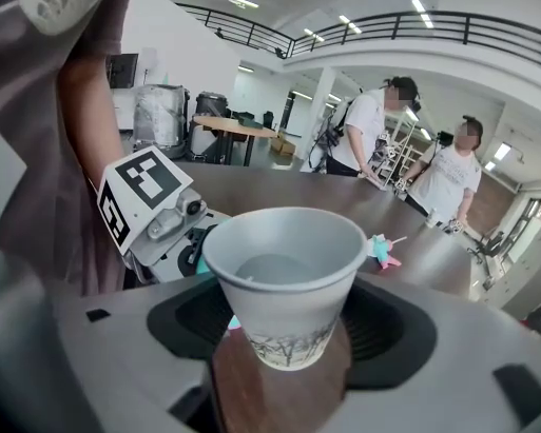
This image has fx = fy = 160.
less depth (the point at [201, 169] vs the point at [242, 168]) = the point at [201, 169]
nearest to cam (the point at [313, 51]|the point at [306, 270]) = the point at [306, 270]
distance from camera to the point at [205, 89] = 2.497 m
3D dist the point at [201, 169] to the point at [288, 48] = 5.993 m
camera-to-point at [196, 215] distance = 0.181 m
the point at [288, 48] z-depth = 3.430 m
